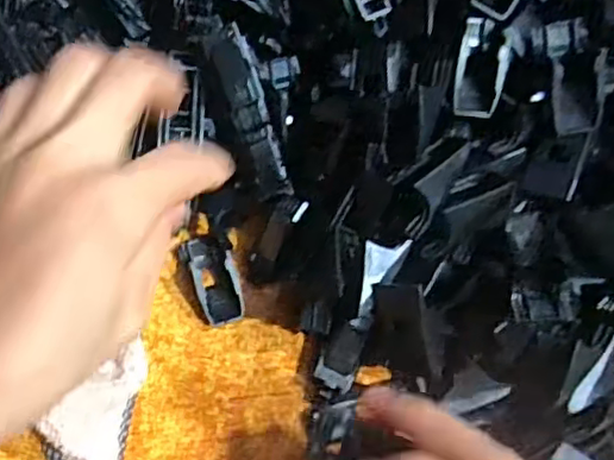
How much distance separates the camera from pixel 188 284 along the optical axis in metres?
0.295

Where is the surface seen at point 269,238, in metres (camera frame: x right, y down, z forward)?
(-0.017, 0.004, 0.298)

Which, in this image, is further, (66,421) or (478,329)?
(478,329)

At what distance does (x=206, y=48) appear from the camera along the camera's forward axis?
0.939 feet

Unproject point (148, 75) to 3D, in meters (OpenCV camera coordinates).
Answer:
(-0.050, -0.048, 0.213)

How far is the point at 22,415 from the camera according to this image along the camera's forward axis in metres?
0.171

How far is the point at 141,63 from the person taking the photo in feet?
0.691

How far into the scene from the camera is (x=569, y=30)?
0.951 feet

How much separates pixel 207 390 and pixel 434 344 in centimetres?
9.0

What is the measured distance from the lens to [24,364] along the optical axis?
0.167 m

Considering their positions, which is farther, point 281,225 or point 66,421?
point 281,225

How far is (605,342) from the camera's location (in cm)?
28.0

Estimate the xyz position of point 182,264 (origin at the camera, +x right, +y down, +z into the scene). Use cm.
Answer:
(-5.5, 1.5, 29.7)

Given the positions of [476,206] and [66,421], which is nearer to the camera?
[66,421]

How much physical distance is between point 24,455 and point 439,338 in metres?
0.166

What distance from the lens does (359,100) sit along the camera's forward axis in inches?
11.52

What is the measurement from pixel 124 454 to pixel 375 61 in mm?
186

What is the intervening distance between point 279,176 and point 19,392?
158 mm

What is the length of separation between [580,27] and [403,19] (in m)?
0.063

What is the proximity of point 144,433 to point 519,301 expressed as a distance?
5.82 inches

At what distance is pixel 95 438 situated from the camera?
23.7cm
